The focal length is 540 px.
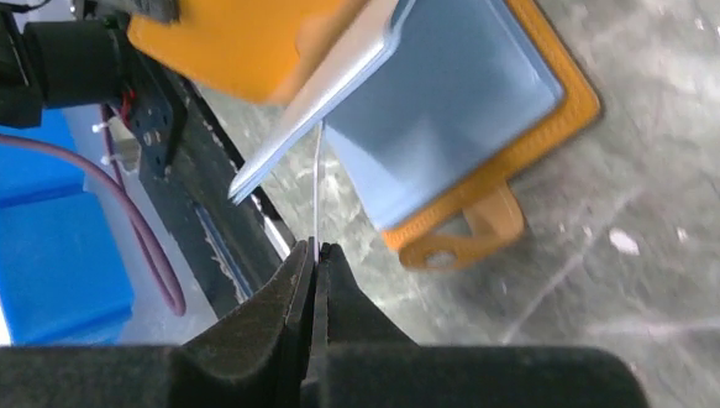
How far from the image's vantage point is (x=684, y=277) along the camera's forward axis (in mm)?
144

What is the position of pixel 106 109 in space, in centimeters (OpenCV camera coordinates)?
(-23.0, -8.6, 47.4)

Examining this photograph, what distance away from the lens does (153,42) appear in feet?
0.609

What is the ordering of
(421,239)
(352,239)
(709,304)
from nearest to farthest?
(709,304)
(421,239)
(352,239)

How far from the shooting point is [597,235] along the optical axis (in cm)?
16.0

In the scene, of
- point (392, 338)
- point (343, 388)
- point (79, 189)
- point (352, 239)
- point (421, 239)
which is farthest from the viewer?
point (79, 189)

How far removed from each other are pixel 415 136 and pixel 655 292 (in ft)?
0.287

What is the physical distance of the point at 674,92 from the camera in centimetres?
13.6

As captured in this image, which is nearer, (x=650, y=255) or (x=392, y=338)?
(x=392, y=338)

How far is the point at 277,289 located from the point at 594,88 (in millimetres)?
105

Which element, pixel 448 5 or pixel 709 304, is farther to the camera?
pixel 448 5

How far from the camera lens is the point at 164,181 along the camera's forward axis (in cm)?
39.6

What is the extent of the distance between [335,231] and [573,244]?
0.397ft

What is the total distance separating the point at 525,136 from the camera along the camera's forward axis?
0.164 meters

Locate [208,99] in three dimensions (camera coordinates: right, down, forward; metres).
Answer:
(-0.095, -0.065, 0.330)

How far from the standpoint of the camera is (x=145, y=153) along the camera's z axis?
1.332 feet

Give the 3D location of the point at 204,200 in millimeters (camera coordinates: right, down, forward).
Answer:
(-106, -2, 362)

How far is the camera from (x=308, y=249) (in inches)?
5.31

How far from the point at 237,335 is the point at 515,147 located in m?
0.114

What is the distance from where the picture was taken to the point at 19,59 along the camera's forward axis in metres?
0.342

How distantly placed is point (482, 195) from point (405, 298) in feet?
0.227

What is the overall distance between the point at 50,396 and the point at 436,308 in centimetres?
19.5

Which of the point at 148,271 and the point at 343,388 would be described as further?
the point at 148,271
